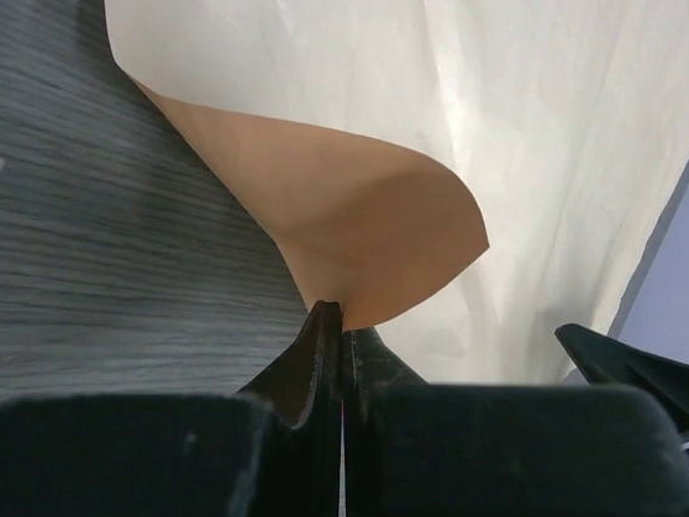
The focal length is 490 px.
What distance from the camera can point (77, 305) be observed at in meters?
0.131

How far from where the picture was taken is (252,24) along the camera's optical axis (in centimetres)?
13.8

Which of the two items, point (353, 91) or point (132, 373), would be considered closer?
point (132, 373)

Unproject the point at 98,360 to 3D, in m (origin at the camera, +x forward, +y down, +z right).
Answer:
(0.140, 0.030, -0.071)

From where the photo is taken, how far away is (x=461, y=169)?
229mm

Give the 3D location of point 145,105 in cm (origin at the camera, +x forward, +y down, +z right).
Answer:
(12.7, -4.0, -5.2)

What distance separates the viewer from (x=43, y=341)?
0.128 metres

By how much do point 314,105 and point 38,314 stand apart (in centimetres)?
10.2

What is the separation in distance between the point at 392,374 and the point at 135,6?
0.346 ft

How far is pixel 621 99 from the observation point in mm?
329

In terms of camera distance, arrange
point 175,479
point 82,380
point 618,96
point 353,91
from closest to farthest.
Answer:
point 175,479, point 82,380, point 353,91, point 618,96

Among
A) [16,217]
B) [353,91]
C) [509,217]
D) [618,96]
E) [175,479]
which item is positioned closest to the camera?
[175,479]

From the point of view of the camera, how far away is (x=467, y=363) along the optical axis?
29.2cm

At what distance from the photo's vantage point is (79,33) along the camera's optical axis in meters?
0.112

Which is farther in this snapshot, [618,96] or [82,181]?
[618,96]

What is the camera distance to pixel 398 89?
0.184 meters

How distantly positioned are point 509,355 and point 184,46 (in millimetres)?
283

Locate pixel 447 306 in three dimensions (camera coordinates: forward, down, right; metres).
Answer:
(0.259, 0.026, 0.055)

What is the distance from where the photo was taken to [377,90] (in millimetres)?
177

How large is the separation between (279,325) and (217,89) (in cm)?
8.7

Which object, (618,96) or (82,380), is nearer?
(82,380)

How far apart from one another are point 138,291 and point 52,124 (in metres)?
0.051

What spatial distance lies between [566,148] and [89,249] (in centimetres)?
27.1
